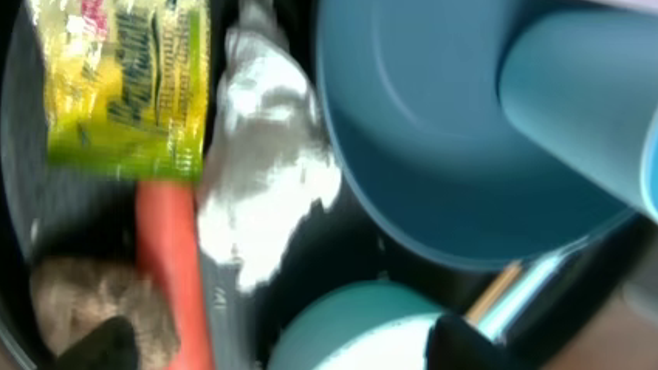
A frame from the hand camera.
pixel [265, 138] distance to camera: 0.172 m.
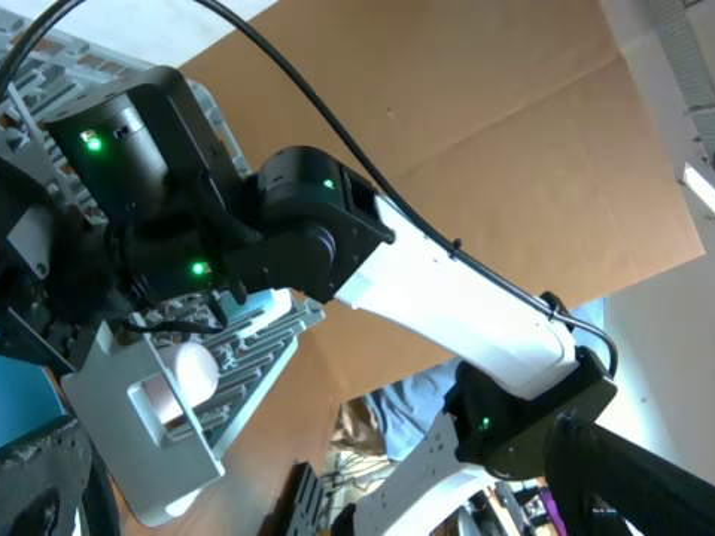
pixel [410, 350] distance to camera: 1.065 m.
